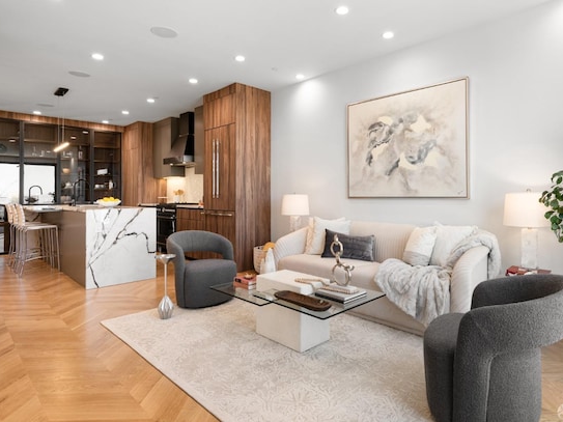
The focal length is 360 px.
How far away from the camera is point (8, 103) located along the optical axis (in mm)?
6651

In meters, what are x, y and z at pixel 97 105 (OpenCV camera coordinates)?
(-3.42, -1.98, 6.79)

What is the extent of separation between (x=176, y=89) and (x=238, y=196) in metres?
2.06

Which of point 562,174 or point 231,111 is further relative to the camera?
point 231,111

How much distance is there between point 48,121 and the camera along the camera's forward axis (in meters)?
7.75

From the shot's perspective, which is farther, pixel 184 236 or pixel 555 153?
pixel 184 236

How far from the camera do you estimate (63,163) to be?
809 centimetres

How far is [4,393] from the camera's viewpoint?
7.01 ft

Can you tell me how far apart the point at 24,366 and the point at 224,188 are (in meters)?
3.47

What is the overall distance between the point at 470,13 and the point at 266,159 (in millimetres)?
3318

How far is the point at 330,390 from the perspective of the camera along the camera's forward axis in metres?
2.11

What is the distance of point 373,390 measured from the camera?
6.86ft

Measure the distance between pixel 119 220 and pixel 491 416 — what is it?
4.54 metres

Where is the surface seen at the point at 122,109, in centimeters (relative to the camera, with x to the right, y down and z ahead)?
(-311, -200, 712)

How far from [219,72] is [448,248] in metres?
3.65

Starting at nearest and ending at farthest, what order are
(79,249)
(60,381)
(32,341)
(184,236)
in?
1. (60,381)
2. (32,341)
3. (184,236)
4. (79,249)

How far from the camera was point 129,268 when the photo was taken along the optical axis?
15.9ft

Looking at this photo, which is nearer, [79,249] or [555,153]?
[555,153]

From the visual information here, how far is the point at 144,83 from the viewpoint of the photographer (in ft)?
17.9

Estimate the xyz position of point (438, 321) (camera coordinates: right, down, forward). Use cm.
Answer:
(89, 63, 199)

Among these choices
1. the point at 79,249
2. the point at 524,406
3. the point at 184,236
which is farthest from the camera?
the point at 79,249

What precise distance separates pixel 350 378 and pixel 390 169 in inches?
103

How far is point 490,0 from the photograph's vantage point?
9.87 ft
